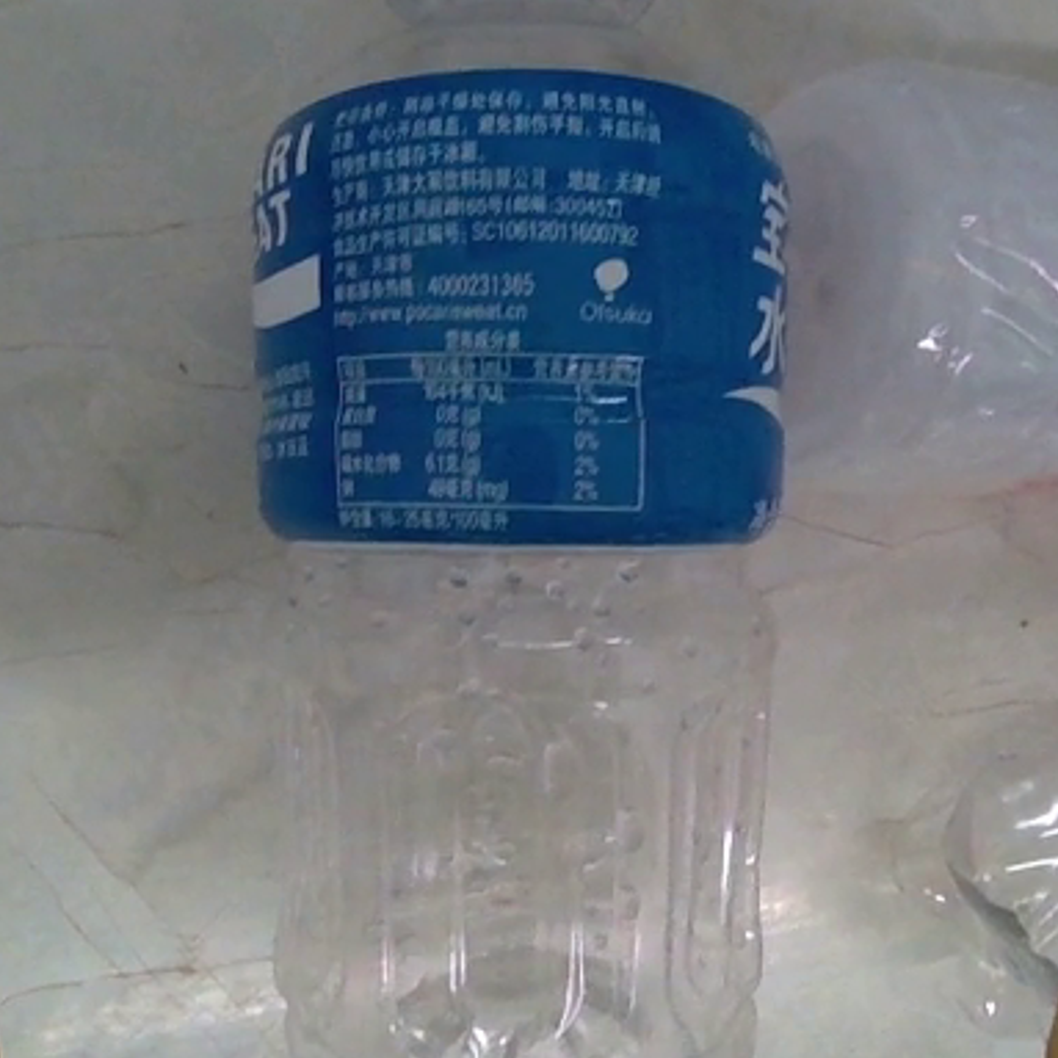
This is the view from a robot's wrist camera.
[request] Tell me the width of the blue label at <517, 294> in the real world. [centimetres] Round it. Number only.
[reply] 6
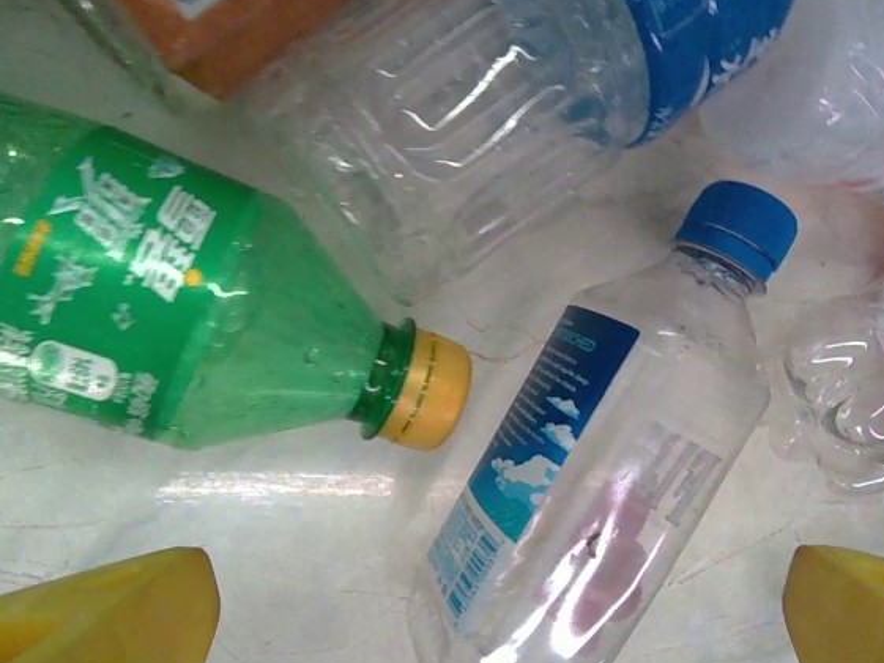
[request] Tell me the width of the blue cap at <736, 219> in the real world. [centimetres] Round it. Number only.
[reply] 3
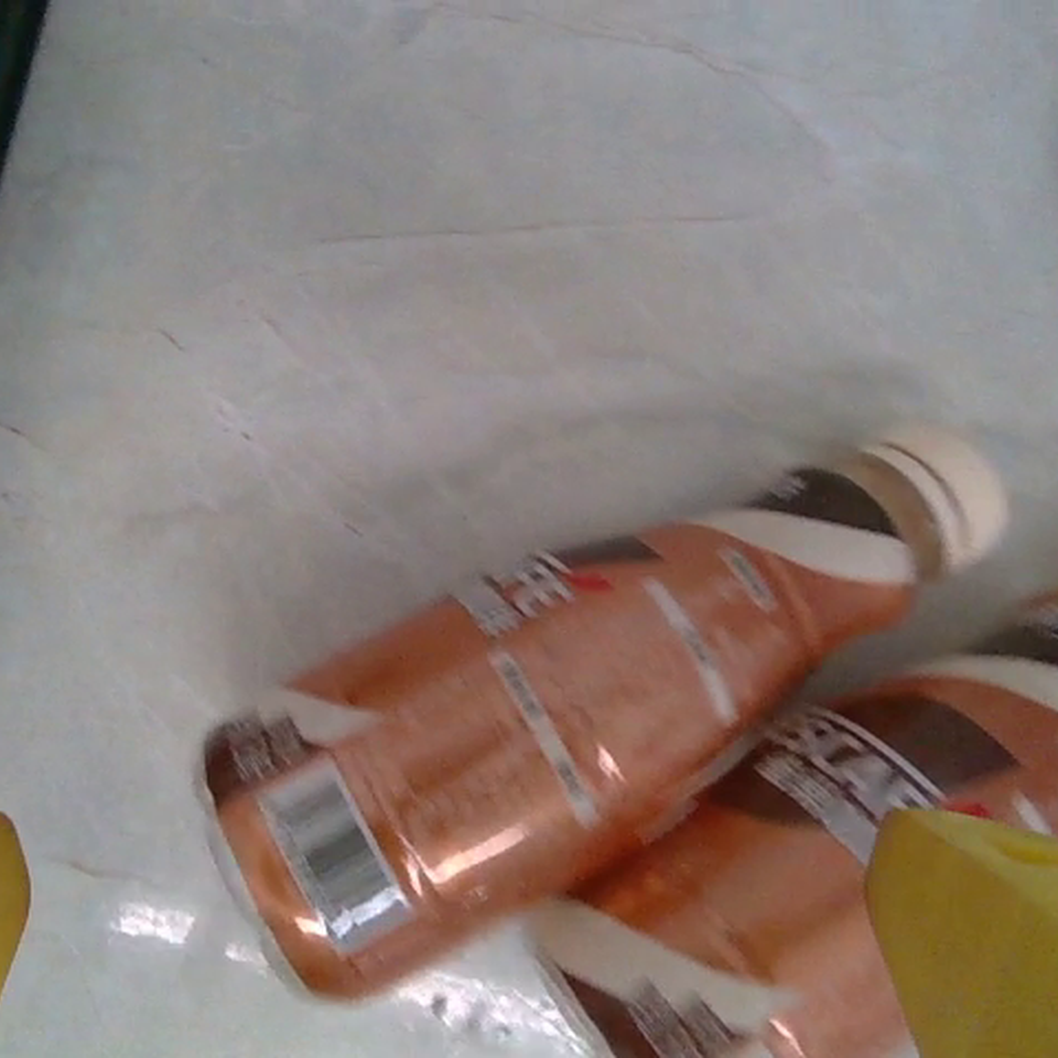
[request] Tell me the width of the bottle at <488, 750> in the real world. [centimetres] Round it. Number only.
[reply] 5
